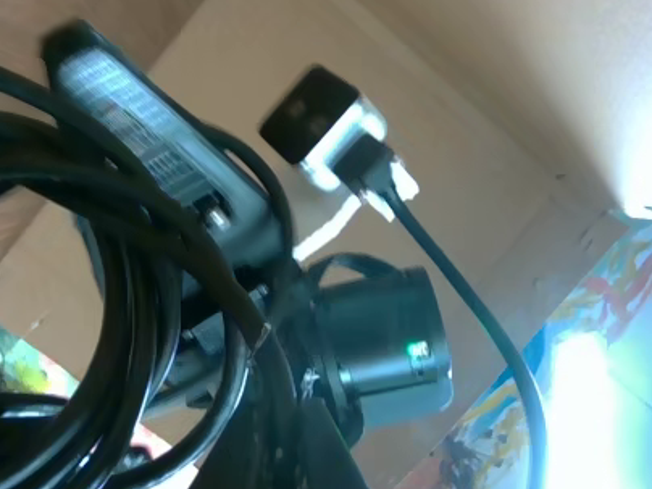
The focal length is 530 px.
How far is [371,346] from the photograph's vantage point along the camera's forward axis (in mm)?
247

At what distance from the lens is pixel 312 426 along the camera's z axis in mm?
79

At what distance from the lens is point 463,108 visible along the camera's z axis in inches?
33.83

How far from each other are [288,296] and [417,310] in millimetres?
84

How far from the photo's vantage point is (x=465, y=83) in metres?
0.814

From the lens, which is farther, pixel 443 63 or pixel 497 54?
pixel 443 63

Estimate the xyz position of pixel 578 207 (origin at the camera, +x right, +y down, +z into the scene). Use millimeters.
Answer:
(420, -62, 905)

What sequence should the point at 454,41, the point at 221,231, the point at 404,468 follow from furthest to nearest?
the point at 404,468 > the point at 454,41 > the point at 221,231

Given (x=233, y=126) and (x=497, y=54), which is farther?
(x=233, y=126)

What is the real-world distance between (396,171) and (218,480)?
0.584 feet

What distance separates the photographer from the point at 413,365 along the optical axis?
9.77 inches

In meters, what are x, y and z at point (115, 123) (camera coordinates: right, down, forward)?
(-0.062, -0.036, 0.149)

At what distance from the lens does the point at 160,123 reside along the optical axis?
0.501 feet

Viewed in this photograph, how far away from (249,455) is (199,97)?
2.663ft

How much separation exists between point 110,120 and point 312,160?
85mm

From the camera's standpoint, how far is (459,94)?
0.857 metres

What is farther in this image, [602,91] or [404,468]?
[404,468]

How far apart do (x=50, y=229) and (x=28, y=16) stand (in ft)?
1.524

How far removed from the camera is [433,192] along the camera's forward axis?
0.873 metres

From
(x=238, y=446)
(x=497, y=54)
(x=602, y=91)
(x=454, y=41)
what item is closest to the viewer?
(x=238, y=446)

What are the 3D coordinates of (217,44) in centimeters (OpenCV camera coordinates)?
(-17.2, -31.5, 80.5)

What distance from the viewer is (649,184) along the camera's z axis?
2.358 ft

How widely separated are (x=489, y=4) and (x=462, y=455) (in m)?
2.499
